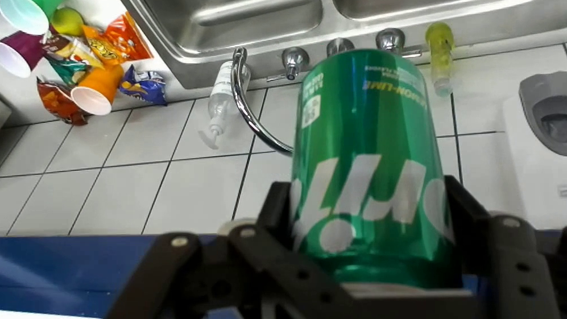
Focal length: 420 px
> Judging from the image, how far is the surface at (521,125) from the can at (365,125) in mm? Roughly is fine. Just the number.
621
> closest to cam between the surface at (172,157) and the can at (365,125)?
can at (365,125)
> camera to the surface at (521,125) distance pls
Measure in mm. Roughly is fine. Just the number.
653
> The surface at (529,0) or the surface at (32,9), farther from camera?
surface at (32,9)
